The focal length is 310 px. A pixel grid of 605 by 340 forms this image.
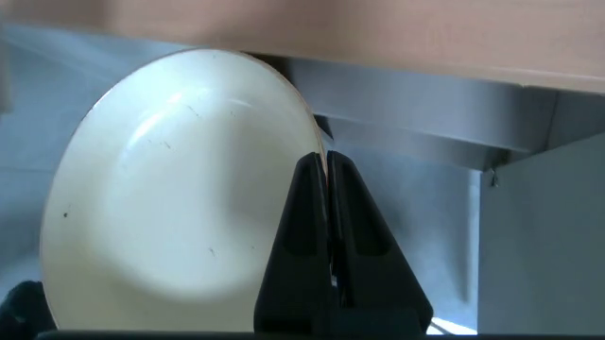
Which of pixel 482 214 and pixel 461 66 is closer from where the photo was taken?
pixel 461 66

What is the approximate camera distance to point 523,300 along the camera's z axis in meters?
0.448

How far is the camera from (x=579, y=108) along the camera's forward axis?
405mm

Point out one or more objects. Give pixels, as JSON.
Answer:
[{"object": "plate", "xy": [180, 179]}]

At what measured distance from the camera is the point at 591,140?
1.156 ft

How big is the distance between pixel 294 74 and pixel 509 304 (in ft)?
1.809

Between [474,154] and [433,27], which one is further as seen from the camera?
[474,154]

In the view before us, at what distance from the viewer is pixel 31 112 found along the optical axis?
0.501 m

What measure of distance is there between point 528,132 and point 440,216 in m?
0.396

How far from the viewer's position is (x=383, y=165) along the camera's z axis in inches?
35.59

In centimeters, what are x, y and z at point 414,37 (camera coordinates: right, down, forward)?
(7.3, -8.7, 20.0)

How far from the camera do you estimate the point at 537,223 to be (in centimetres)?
43.0

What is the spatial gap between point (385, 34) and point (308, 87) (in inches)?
15.64

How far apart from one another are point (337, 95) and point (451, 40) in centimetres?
39.5

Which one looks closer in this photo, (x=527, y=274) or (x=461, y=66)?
(x=461, y=66)

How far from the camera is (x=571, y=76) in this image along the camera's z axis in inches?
6.81

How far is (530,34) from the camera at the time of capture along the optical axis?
18.2 centimetres

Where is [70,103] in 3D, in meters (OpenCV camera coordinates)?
(-0.427, -0.123, 0.561)
